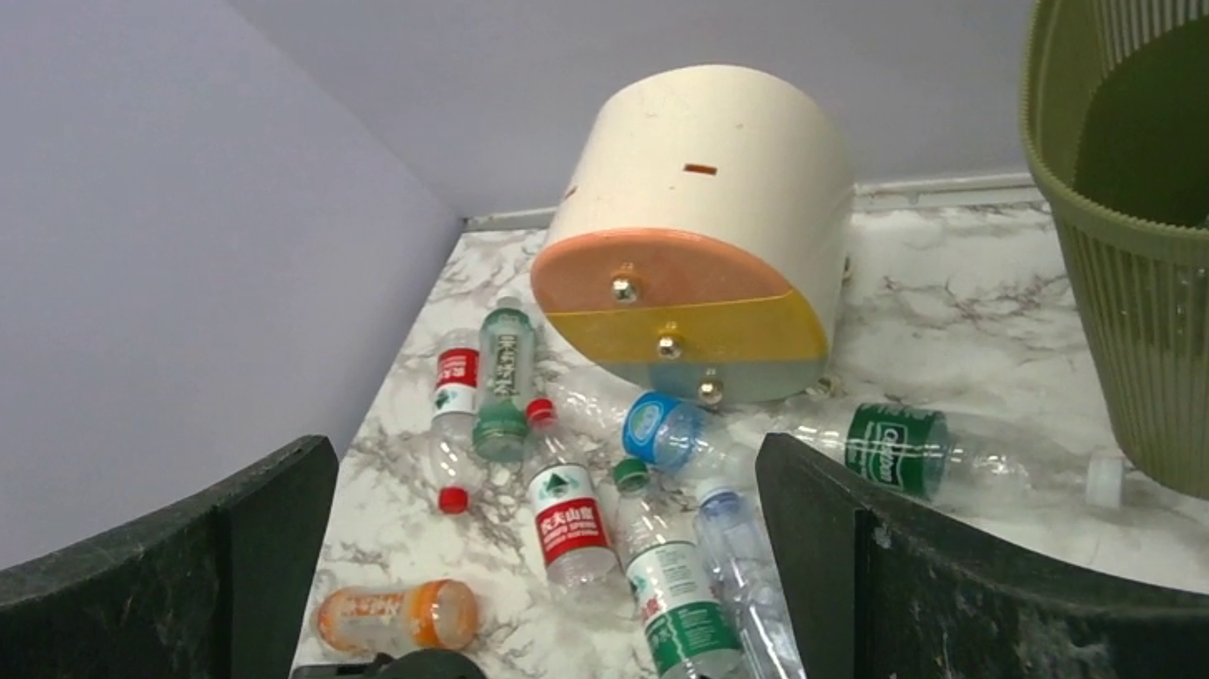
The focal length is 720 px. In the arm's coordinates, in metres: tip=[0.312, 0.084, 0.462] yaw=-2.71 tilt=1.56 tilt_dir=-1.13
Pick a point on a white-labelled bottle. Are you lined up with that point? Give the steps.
White-labelled bottle: at (695, 649)
Spot straight below the gripper: below the picture
Error right in the picture: about -0.138 m
Error up in the picture: about 0.077 m
Picture right, in the arm's axes = (cos(yaw), sin(yaw)) = (cos(-2.71), sin(-2.71)) = (-0.908, -0.418)
Picture up, in the arm's axes = (-sin(yaw), cos(yaw)) = (0.418, -0.908)
Move = error right * picture right + error up * picture up = -0.138 * (-0.908, -0.418) + 0.077 * (0.418, -0.908) = (0.157, -0.012) m
Target = tip + move = (0.312, 0.084) + (0.157, -0.012) = (0.469, 0.072) m
Distance to move = sqrt(0.157^2 + (-0.012)^2) = 0.157 m
Lined up (within 0.02 m)? 0.157 >= 0.02, so no
